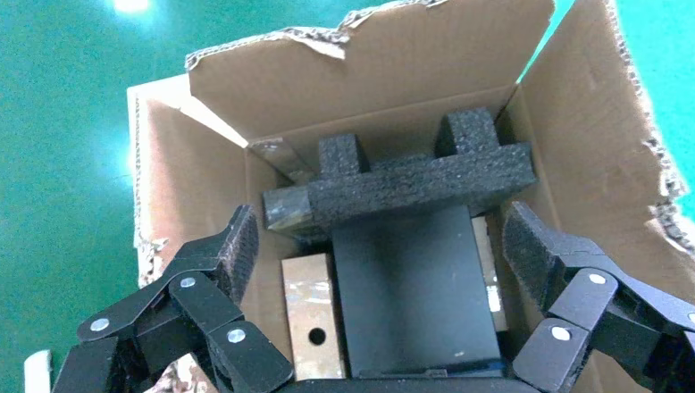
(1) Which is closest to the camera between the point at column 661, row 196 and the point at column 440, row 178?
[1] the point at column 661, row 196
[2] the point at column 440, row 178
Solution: 1
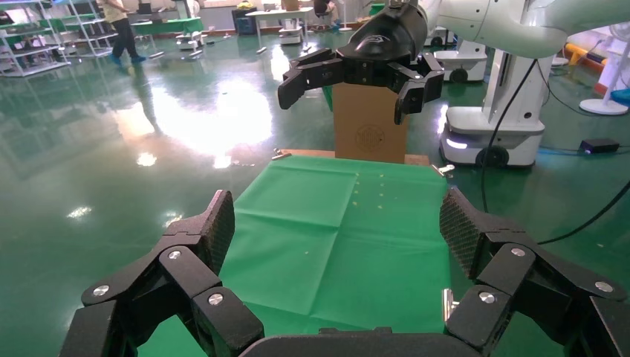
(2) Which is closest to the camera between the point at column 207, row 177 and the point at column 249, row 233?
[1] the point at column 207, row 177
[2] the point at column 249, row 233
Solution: 2
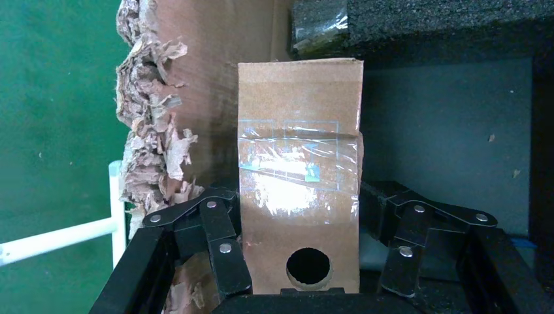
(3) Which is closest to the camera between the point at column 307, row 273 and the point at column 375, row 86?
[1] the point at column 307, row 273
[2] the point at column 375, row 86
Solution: 1
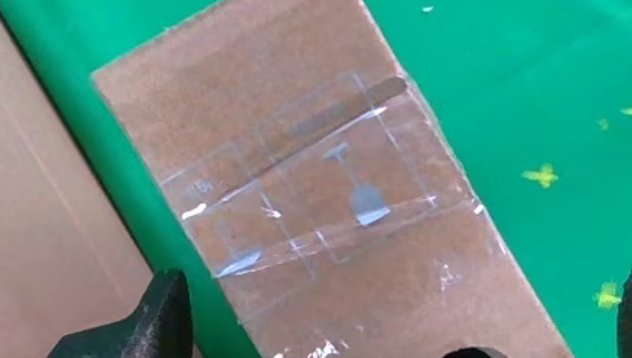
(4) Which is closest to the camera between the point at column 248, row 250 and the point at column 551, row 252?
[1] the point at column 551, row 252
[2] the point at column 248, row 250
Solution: 2
